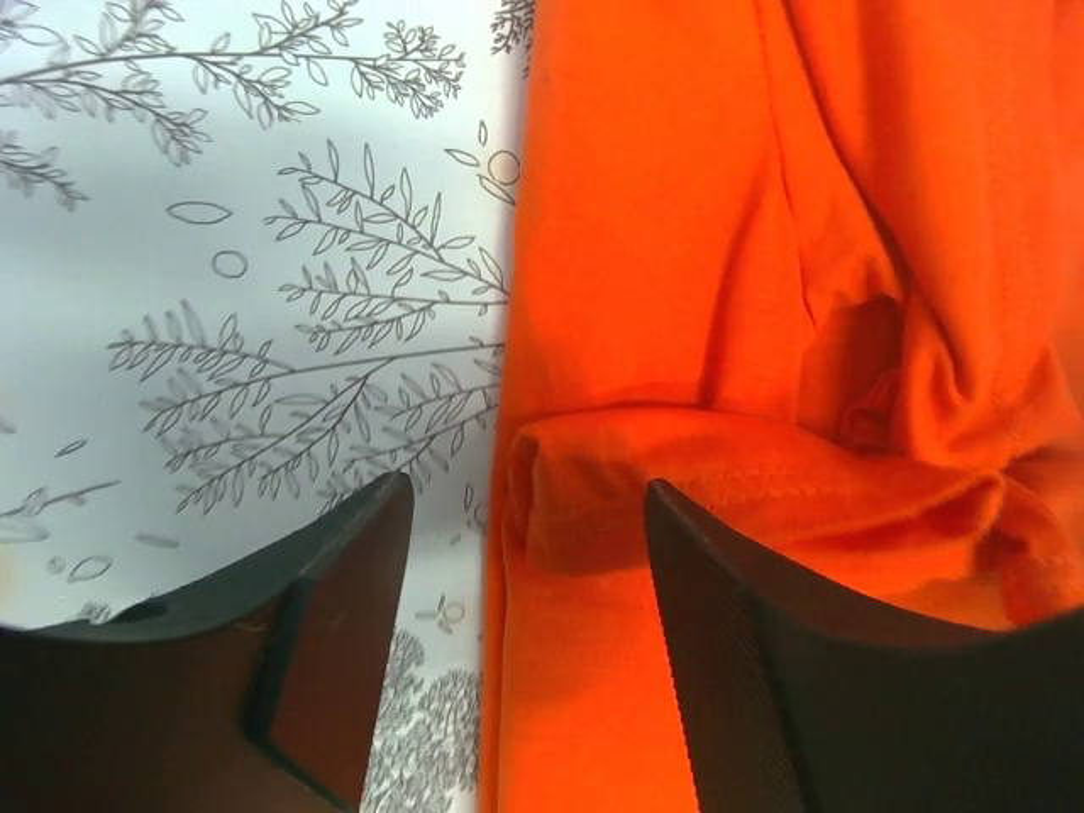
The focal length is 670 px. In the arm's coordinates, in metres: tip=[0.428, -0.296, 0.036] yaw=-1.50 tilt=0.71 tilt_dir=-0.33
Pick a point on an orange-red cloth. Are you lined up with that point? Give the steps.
Orange-red cloth: at (800, 244)
Going straight down, the gripper lands at: (511, 480)
Gap right in the image: about 0.073 m
Gap up in the image: about 0.055 m
Image right, in the arm's axes = (cos(yaw), sin(yaw)) = (cos(-1.50), sin(-1.50)) = (0.071, -0.997)
Image up, in the arm's axes = (-sin(yaw), cos(yaw)) = (0.997, 0.071)
Move = gap right * image right + gap up * image up = 0.073 * (0.071, -0.997) + 0.055 * (0.997, 0.071) = (0.060, -0.069) m
Target = tip + move = (0.428, -0.296) + (0.060, -0.069) = (0.488, -0.365) m
Length of the move = sqrt(0.060^2 + (-0.069)^2) = 0.091 m
Lined up (within 0.02 m)? 0.091 >= 0.02, so no
